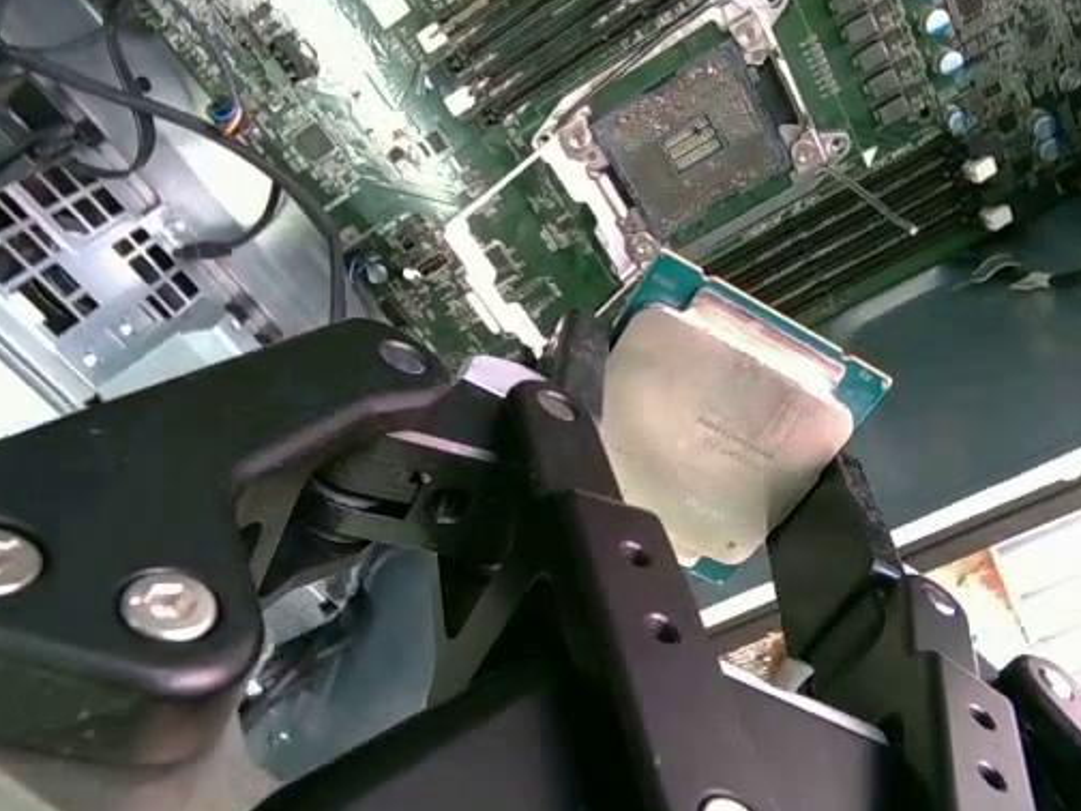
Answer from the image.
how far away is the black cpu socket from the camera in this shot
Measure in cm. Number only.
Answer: 31.5
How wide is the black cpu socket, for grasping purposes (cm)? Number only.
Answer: 5.7
